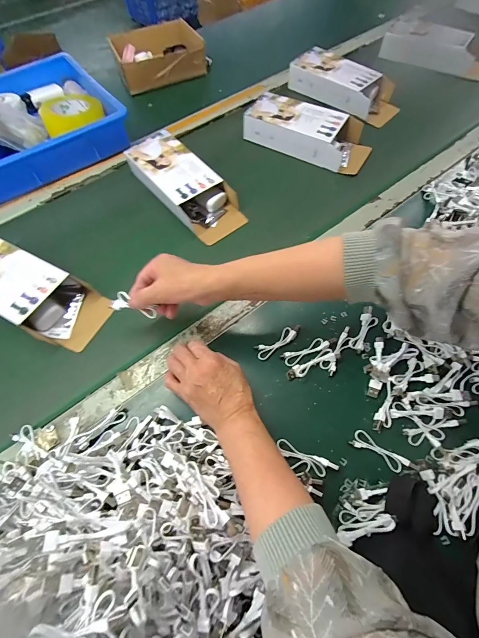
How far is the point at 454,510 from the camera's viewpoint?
0.33 meters

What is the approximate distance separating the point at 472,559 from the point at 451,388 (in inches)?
7.06

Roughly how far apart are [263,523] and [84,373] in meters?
0.33

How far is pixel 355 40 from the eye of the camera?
2.751ft

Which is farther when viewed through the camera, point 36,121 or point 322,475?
point 36,121

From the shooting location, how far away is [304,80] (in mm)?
690

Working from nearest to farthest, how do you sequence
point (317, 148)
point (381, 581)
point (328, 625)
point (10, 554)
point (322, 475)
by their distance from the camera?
point (328, 625) < point (381, 581) < point (10, 554) < point (322, 475) < point (317, 148)

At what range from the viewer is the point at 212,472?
0.34 meters

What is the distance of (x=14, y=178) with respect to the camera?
0.56 meters

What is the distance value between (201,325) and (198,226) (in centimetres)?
19.3

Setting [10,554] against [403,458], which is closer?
[10,554]

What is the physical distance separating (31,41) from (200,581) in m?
2.58

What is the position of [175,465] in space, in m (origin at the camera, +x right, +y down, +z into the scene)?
(-0.066, 0.153, 0.316)

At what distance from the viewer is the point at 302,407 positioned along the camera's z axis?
398 mm

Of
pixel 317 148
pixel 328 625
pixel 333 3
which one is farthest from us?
pixel 333 3

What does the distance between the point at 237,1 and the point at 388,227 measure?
7.265ft

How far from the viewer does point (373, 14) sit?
104.3 cm

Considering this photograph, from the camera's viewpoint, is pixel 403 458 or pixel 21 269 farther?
pixel 21 269

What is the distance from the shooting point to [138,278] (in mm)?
390

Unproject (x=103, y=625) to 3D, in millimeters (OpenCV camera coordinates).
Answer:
(-92, 207, 204)

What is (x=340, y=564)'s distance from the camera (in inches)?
7.90

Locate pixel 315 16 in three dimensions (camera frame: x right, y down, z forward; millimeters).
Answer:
(255, -1023, 1019)
